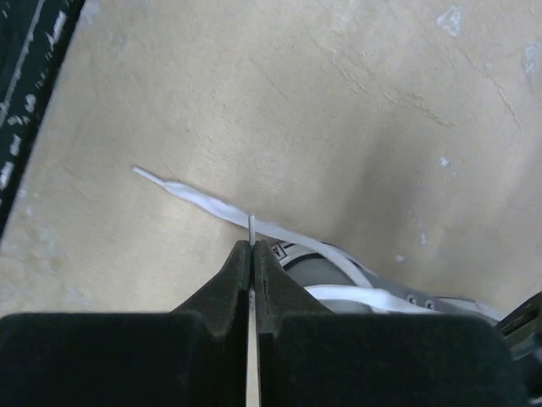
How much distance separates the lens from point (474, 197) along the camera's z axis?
266 millimetres

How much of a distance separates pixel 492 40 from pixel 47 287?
0.982 feet

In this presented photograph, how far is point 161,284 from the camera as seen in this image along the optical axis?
208 mm

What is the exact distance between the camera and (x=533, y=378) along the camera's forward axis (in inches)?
6.68

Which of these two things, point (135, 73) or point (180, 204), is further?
point (180, 204)

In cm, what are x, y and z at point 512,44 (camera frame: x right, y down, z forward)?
(15.4, -10.2, 24.1)

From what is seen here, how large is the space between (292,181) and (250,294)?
0.130 m

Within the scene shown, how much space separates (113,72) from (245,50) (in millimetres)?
66

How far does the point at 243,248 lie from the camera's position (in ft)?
0.427

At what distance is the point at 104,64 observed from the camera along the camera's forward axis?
169 millimetres

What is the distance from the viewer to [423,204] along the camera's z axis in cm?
25.3

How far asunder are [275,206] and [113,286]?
4.01 inches

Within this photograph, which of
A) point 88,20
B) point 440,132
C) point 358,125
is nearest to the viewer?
point 88,20

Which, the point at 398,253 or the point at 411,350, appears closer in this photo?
the point at 411,350

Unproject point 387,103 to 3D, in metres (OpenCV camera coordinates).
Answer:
(0.069, -0.059, 0.223)

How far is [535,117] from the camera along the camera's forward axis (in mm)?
264

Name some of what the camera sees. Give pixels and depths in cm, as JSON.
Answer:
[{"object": "shoe", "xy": [330, 273], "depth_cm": 20.6}]

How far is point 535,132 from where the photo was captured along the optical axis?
0.268 meters
